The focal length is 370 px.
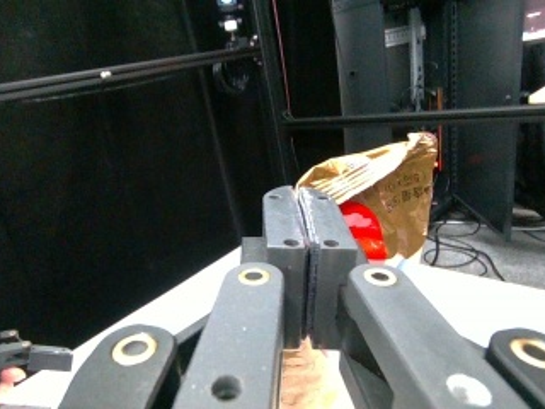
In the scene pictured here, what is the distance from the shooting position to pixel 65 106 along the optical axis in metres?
0.977

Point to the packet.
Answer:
(384, 193)

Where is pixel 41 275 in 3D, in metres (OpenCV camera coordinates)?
(-0.621, 0.190, 0.975)

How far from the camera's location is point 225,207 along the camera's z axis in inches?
56.07

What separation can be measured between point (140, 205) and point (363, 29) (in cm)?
104.8

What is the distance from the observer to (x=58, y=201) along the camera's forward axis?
0.990 m

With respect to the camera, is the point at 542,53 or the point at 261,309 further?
the point at 542,53

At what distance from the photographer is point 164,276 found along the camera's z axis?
1.255 metres

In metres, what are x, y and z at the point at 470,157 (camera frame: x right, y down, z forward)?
(0.915, -0.216, 1.723)

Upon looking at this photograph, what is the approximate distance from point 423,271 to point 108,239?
2.964ft

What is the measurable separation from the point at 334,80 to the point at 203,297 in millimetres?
1099

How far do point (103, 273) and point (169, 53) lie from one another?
0.724m

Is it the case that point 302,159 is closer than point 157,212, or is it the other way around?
point 157,212

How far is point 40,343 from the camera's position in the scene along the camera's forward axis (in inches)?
38.80

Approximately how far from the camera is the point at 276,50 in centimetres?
142.9

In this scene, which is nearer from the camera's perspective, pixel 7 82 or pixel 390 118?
pixel 7 82

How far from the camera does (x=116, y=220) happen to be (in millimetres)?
1114

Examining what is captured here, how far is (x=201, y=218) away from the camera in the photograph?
1345 millimetres
